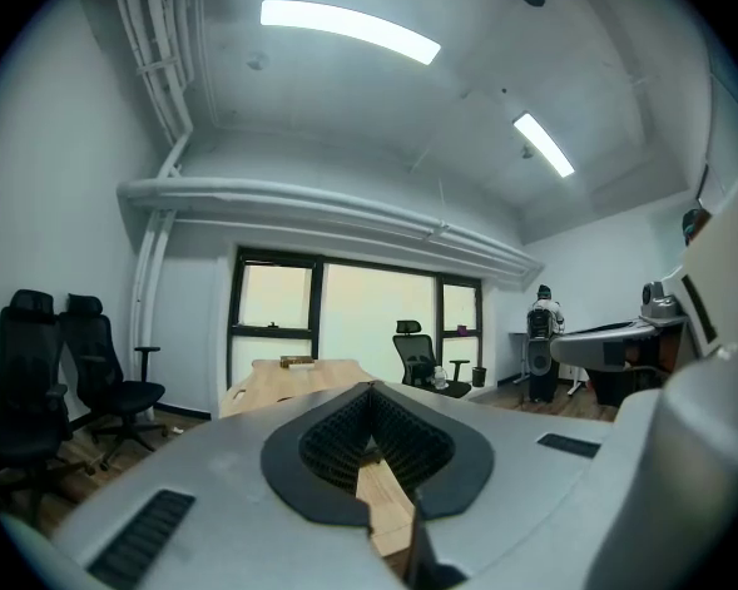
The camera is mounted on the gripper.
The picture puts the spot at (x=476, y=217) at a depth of 7.9 feet.
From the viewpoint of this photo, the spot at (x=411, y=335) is 7.0 feet away.
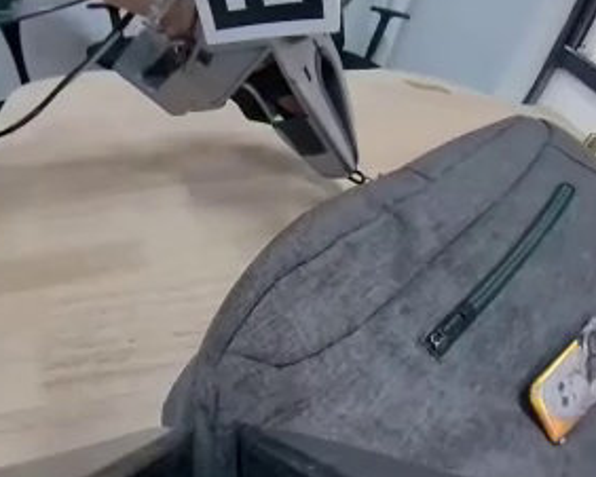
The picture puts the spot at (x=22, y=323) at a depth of 0.4 feet.
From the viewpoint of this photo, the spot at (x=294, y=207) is 0.8 feet away.
